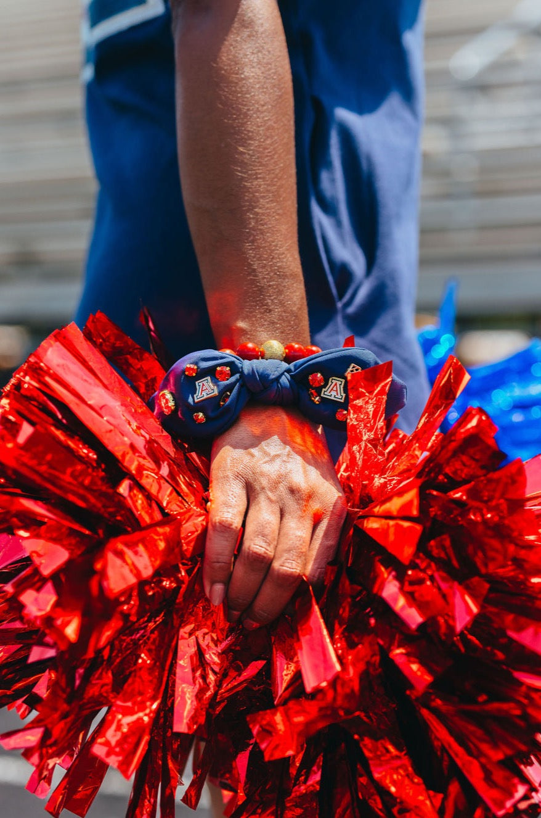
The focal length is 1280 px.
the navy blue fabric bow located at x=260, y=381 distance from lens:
84.1 centimeters
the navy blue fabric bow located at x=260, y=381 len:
16.5 centimeters
